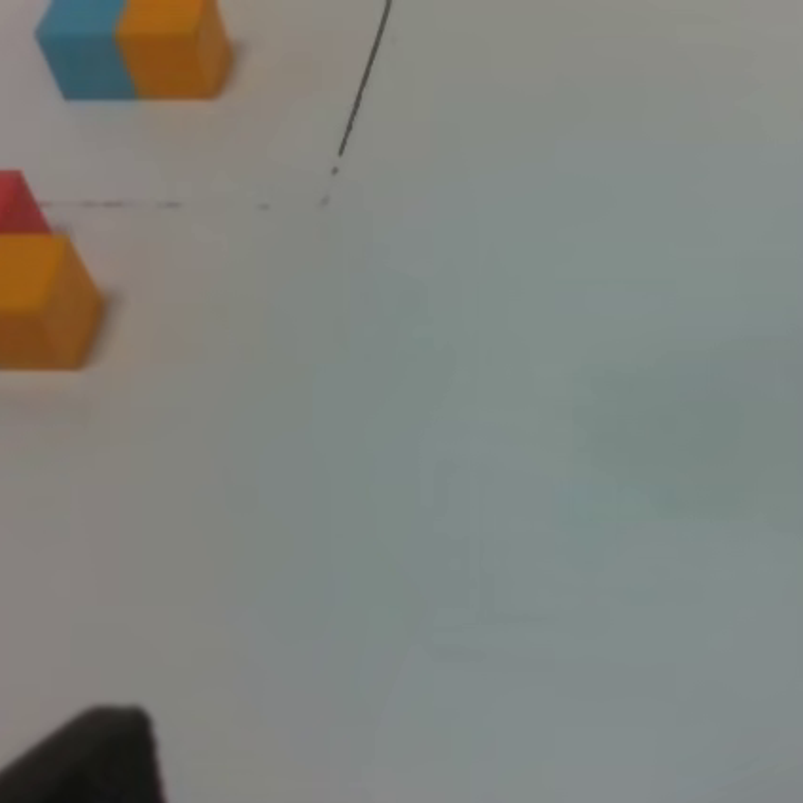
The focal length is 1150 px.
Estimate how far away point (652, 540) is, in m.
0.418
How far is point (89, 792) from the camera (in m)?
0.102
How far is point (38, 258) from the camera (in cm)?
45.9
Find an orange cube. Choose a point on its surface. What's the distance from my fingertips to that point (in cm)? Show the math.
Where the fingertips would meet: at (582, 743), depth ≈ 12.0 cm
Orange cube: at (25, 296), depth ≈ 44.6 cm
Forward = object depth − fingertip depth = 44.6 − 12.0 = 32.6 cm
Right of the fingertips ≈ -20.7 cm
Down from the fingertips ≈ -9.1 cm
Distance = √(forward² + right² + down²) = √(32.6² + (-20.7)² + (-9.1)²) = 39.7 cm
